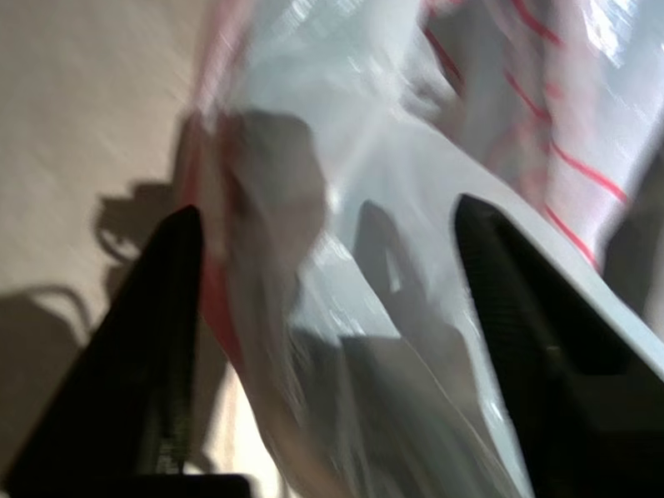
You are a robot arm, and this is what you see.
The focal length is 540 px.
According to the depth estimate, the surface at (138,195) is 0.401 m from the camera.
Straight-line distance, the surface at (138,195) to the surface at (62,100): 0.093 m.
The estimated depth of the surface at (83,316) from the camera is 0.398 m.
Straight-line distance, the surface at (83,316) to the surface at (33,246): 0.065 m.
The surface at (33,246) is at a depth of 0.392 m.
